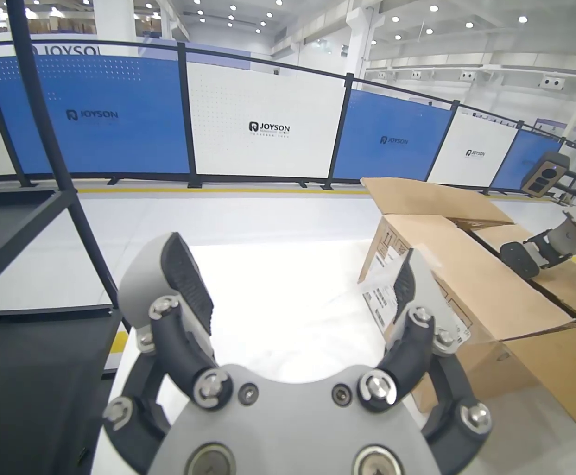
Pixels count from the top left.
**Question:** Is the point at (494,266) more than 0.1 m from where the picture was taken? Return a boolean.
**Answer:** true

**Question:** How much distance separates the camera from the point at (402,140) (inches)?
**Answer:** 104.6 in

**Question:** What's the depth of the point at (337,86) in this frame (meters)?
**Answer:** 2.171 m

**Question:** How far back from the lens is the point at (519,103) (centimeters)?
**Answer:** 442.9 cm

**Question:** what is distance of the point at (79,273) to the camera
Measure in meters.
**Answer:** 1.197 m

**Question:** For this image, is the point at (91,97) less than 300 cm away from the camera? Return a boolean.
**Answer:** true

